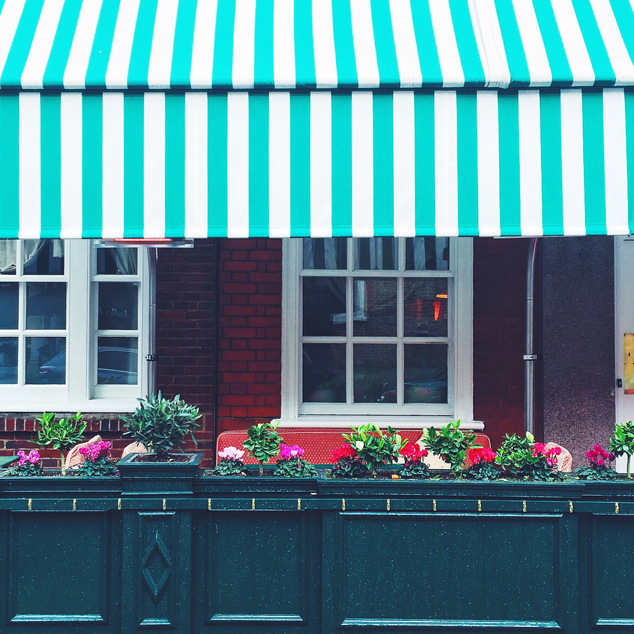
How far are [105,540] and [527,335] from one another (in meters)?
3.50

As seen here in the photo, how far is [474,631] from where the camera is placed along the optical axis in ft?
13.3

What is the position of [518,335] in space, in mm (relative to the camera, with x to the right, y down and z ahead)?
(1757, 159, 6138)

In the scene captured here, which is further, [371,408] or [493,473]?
[371,408]

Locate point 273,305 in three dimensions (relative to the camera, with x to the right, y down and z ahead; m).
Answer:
(-0.38, -0.10, 6.14)

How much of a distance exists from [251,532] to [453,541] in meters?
1.17

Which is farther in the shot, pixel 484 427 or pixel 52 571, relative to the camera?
pixel 484 427

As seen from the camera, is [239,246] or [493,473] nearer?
[493,473]

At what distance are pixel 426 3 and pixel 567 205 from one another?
151cm

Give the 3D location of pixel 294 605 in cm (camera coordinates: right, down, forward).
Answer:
(-13, 167, 410)

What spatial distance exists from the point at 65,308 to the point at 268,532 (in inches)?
123

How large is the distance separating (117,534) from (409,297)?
3.29 metres

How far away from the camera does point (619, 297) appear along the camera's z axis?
6185 millimetres

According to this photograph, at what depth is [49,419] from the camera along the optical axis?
14.3 feet

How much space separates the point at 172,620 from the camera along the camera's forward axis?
4031 millimetres

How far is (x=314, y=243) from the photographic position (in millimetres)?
6261

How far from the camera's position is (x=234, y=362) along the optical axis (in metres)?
6.11

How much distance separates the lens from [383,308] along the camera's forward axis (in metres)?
6.28

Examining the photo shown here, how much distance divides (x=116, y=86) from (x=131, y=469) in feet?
7.04

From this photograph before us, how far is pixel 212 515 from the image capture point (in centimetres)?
409

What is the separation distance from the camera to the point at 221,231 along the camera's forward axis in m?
3.80
